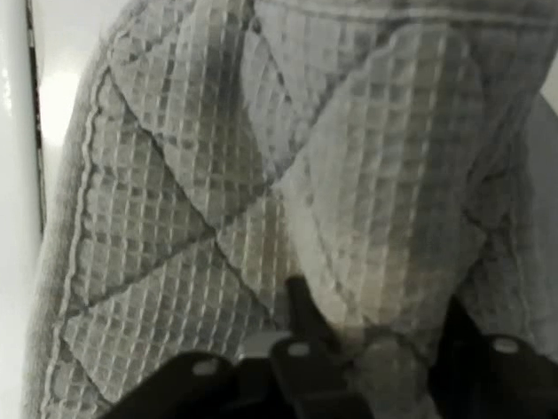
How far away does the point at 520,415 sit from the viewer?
99 millimetres

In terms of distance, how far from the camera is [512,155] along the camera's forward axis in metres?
0.149

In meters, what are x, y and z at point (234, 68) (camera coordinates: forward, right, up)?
(0.155, -0.011, 0.033)

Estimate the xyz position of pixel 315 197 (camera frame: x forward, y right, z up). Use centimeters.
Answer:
(14.2, 0.8, 0.3)

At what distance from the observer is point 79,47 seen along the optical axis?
0.719 ft

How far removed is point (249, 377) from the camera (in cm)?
12.4

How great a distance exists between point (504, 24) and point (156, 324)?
11.0 centimetres

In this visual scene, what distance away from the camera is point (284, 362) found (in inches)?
4.79

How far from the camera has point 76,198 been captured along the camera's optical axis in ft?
0.544

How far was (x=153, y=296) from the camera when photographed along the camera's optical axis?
17.0 cm

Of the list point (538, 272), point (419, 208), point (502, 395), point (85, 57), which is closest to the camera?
point (502, 395)

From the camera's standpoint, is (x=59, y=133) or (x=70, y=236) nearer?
(x=70, y=236)

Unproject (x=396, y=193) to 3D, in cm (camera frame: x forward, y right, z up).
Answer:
(13.0, 2.3, 0.3)

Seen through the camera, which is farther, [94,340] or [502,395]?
[94,340]

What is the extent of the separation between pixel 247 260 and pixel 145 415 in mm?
72

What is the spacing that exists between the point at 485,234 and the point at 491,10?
2.13 inches

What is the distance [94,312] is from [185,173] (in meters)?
0.045

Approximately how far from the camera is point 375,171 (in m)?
0.130

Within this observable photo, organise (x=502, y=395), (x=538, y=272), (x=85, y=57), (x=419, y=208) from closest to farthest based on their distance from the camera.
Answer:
1. (x=502, y=395)
2. (x=419, y=208)
3. (x=538, y=272)
4. (x=85, y=57)

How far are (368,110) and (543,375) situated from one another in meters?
0.058

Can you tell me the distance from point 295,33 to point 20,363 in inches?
6.60

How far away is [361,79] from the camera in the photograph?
4.93 inches

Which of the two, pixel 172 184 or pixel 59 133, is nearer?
pixel 172 184
